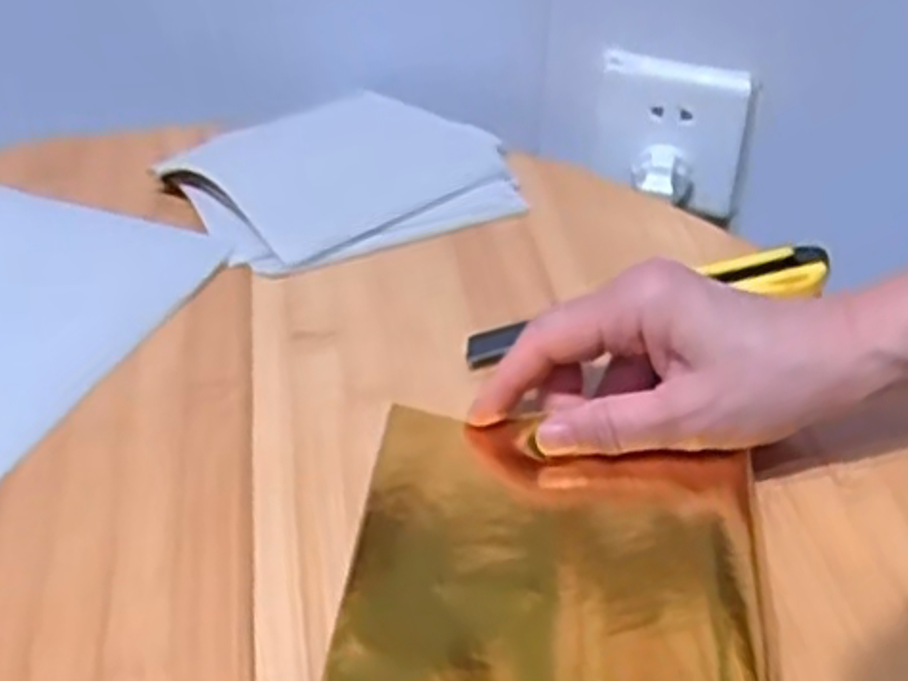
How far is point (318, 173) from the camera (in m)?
0.613
